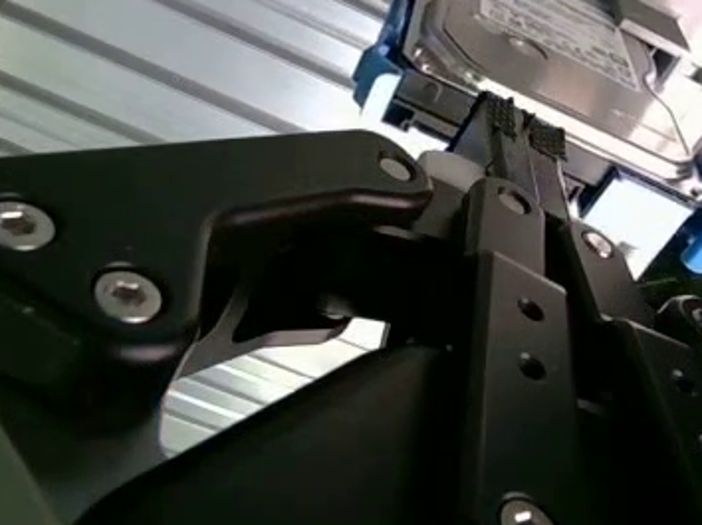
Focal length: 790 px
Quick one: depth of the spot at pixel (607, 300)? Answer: Its depth is about 11.1 cm.
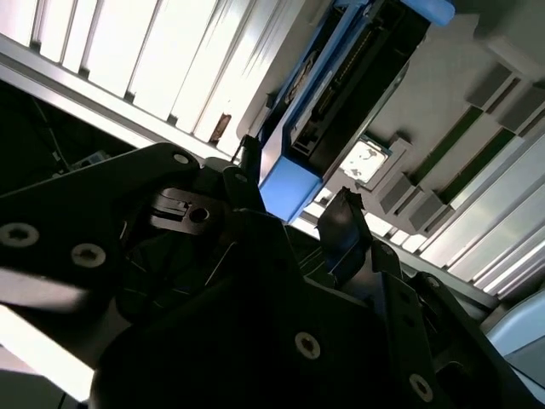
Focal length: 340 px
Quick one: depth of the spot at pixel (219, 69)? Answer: Its depth is about 27.2 cm.
